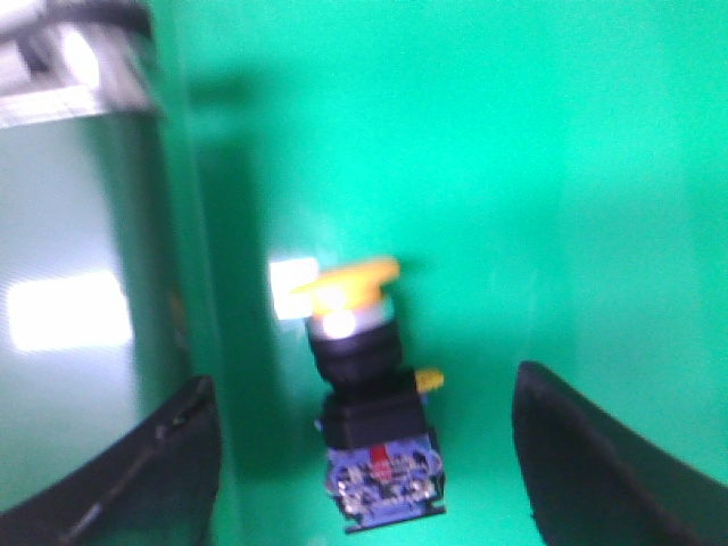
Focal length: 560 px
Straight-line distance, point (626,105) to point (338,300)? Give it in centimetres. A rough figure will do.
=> Estimated: 12 cm.
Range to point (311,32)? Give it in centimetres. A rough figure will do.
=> It's 20 cm away.
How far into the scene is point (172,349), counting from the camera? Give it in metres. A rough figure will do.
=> Its depth is about 0.14 m.
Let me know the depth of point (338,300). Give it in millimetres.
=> Point (338,300) sits about 167 mm away.
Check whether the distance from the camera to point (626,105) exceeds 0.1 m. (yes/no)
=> Yes
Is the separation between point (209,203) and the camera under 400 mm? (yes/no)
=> Yes
